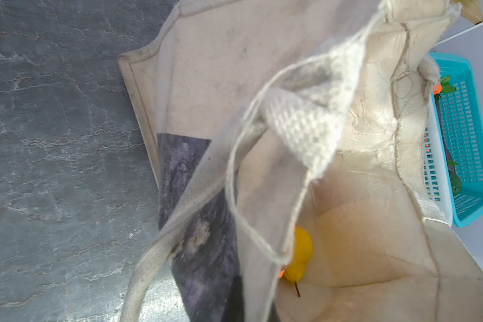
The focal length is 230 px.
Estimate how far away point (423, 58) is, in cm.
20.8
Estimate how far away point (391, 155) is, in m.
0.281
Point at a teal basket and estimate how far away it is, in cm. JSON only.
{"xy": [459, 116], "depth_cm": 61.2}
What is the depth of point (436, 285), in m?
0.208
